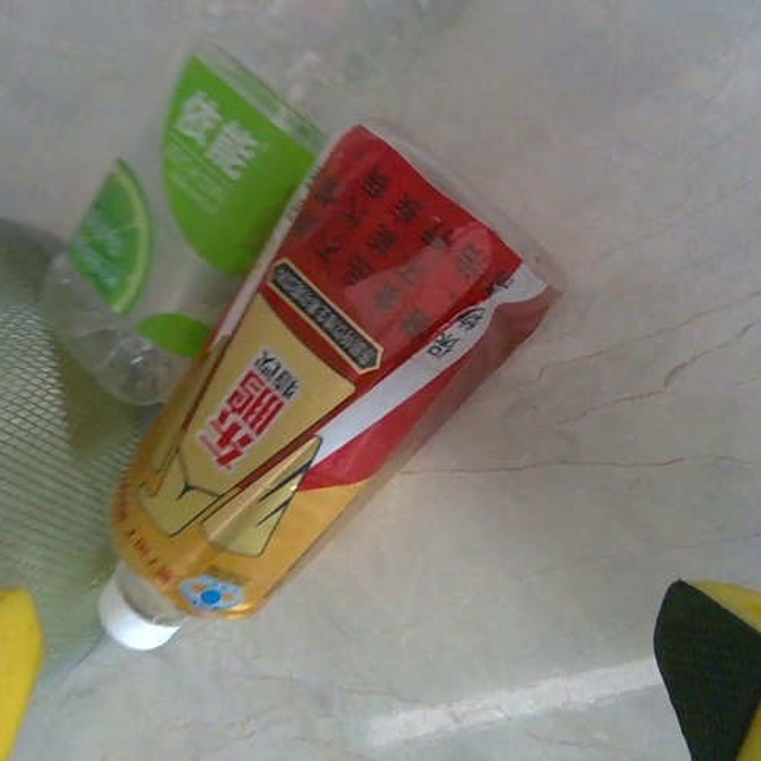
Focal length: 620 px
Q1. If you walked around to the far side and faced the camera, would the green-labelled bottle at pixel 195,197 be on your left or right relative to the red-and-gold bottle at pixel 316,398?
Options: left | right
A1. right

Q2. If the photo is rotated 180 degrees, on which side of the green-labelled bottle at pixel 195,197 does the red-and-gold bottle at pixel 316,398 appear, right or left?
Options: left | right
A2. left

